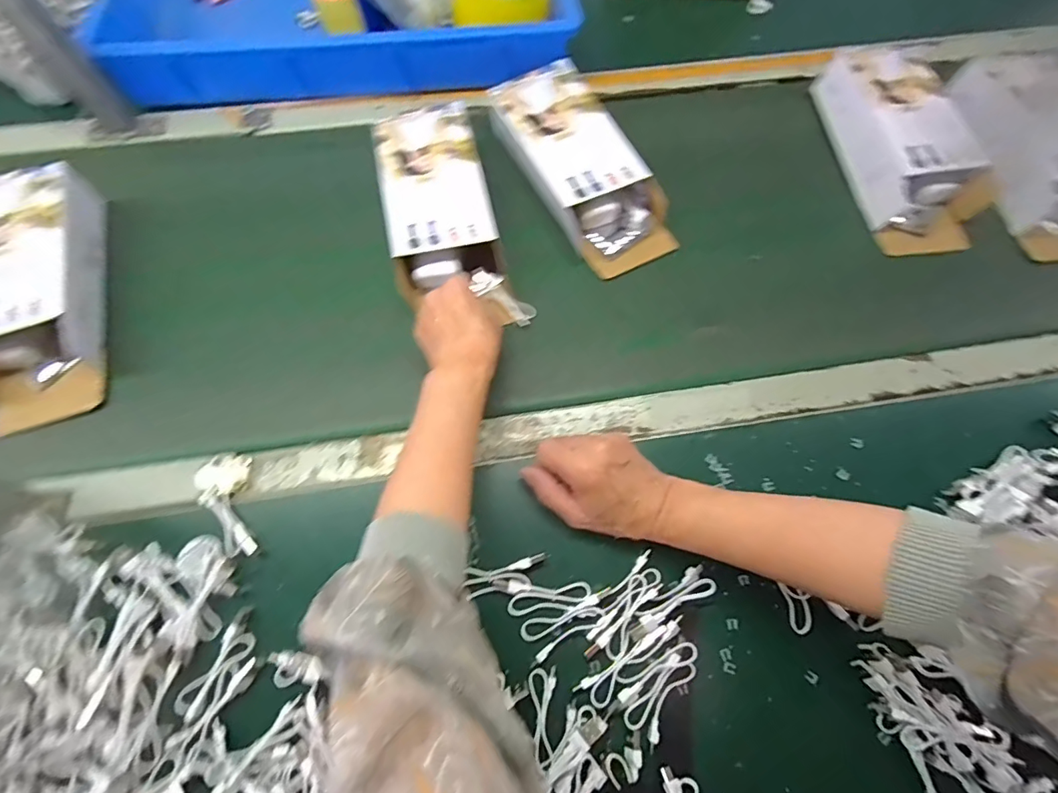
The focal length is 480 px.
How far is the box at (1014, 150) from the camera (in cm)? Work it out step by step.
Edge pixels: (1039, 52), (1039, 262)
True size ≈ 23.6 cm
Size in the image = 262 - 52 = 210 px
Depth = focal length × true size / size in the image = 480 × 23.6 / 210 = 53.9 cm
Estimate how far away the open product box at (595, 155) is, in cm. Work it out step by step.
Edge pixels: (521, 76), (649, 261)
True size ≈ 24.9 cm
Size in the image = √((649 - 521)² + (261 - 76)²) = 225 px
Depth = focal length × true size / size in the image = 480 × 24.9 / 225 = 53.1 cm
